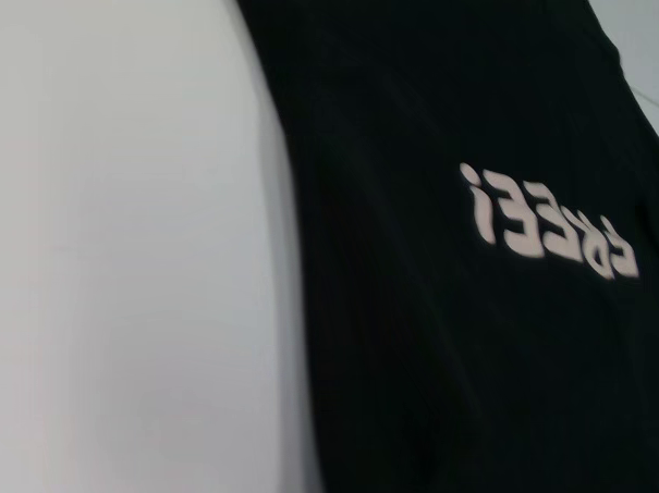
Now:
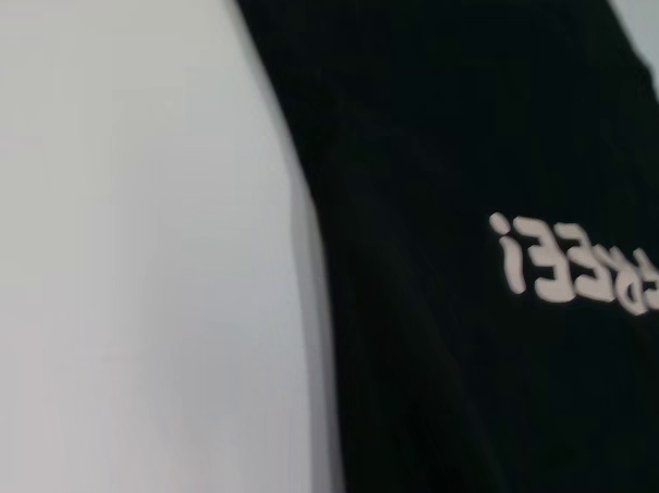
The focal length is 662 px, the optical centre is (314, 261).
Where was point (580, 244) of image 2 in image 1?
[549, 202]
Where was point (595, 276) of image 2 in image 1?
[563, 235]
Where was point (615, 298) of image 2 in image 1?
[583, 258]
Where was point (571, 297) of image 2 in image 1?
[539, 252]
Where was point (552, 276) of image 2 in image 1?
[521, 230]
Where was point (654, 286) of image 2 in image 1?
[620, 253]
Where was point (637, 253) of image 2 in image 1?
[603, 219]
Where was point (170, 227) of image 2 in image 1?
[126, 128]
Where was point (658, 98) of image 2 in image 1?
[623, 79]
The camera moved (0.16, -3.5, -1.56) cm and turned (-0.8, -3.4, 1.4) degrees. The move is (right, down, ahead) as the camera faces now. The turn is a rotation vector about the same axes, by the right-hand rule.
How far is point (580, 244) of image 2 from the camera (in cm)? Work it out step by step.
Same point in image 1: (549, 202)
Lens distortion: small
Without the rotation = (549, 202) rotated by (0.8, 3.4, -1.4) degrees = (593, 185)
Disparity in y = 185 - 244 = -59 px
Pixels from centre = 185 - 261 = -76 px
Depth = (focal length * move down - pixels from centre * move ahead) / disparity = (662 * (-3.5) - (-76) * (-1.56)) / (-59) = (-2317 - 118.56) / (-59) = -2435.56 / (-59) = 41.3 cm
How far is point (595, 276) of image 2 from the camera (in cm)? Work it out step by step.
Same point in image 1: (563, 235)
Lens distortion: small
Without the rotation = (563, 235) rotated by (0.8, 3.4, -1.4) degrees = (608, 218)
Disparity in y = 218 - 276 = -58 px
Pixels from centre = 218 - 261 = -43 px
Depth = (focal length * move down - pixels from centre * move ahead) / disparity = (662 * (-3.5) - (-43) * (-1.56)) / (-58) = (-2317 - 67.08) / (-58) = -2384.08 / (-58) = 41.1 cm
